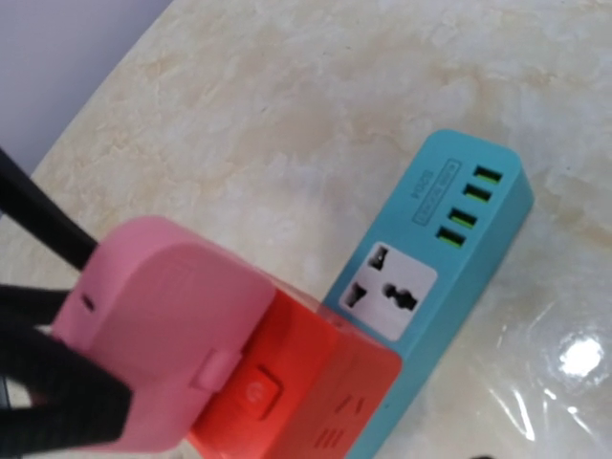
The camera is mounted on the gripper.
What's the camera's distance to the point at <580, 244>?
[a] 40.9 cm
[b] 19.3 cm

b

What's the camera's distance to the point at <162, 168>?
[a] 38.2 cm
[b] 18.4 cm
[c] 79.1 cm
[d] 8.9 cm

a

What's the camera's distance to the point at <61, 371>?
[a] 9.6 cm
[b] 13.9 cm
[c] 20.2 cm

a

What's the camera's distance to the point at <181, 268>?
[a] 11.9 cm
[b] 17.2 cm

a

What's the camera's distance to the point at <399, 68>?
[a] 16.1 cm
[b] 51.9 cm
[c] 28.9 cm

c

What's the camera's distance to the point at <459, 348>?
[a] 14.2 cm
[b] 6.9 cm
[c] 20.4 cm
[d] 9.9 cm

c

